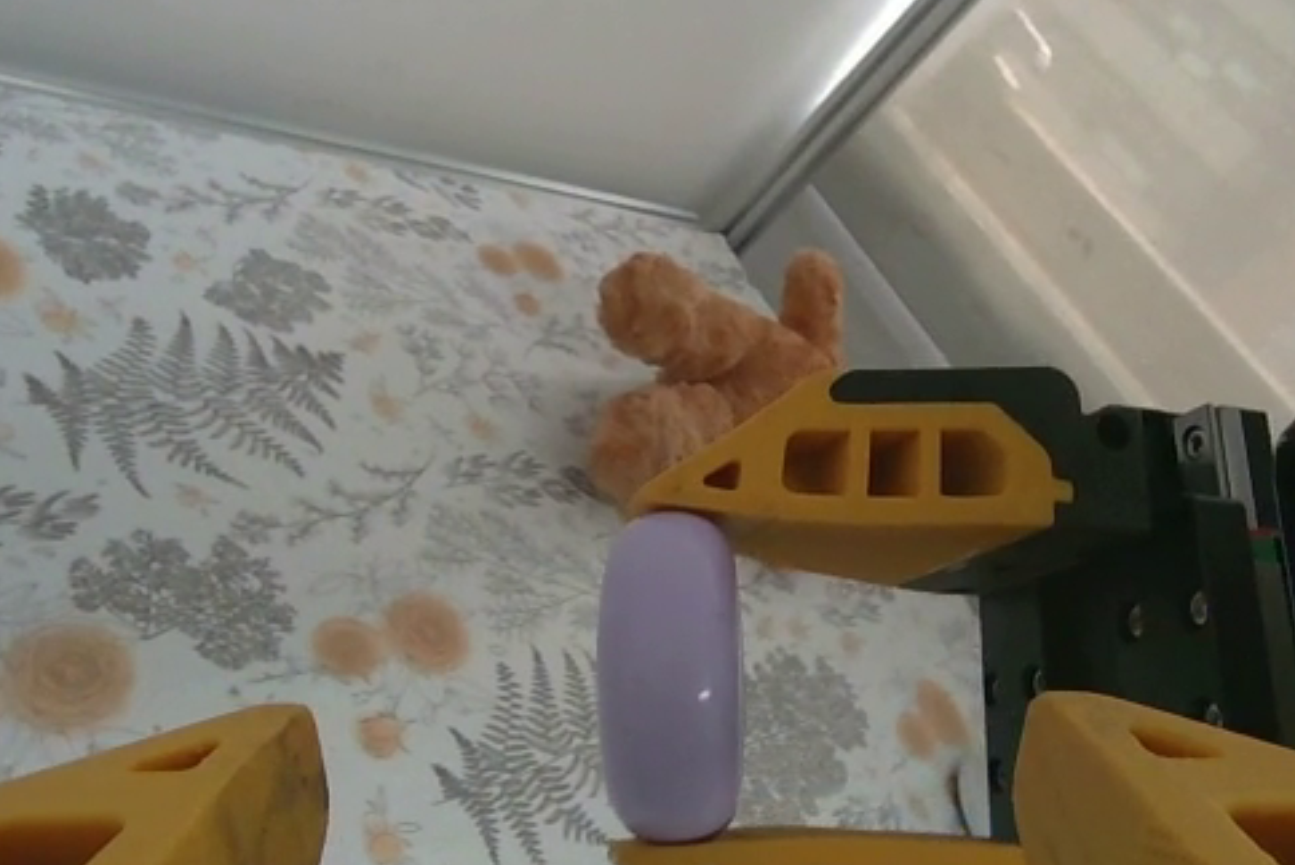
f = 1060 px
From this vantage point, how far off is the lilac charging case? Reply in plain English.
Estimated at 14.2 cm.
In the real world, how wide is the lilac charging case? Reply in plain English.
Just about 2.0 cm.
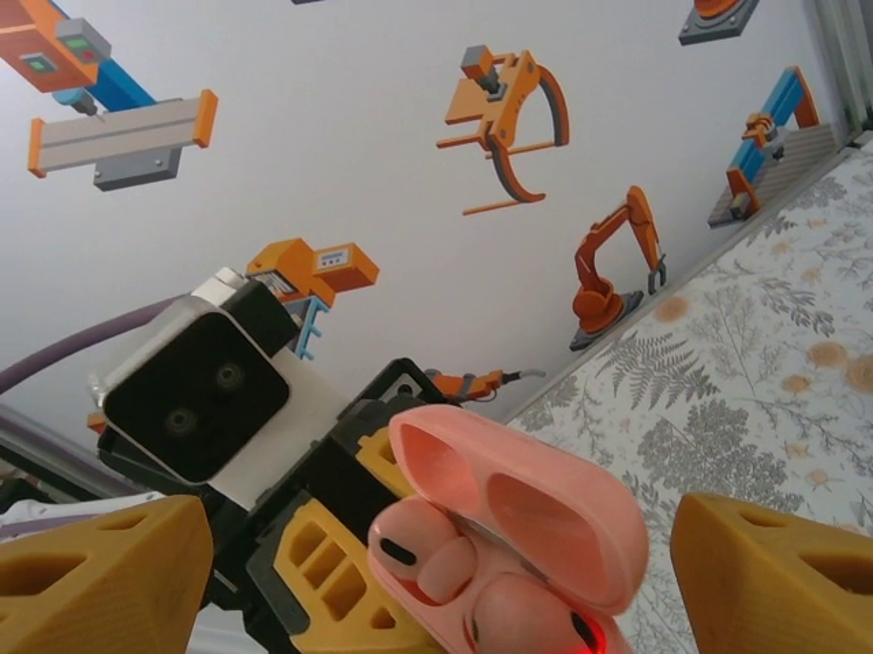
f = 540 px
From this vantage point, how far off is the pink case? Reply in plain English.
Estimated at 7.7 cm.
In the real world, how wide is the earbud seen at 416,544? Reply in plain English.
Just about 2.1 cm.
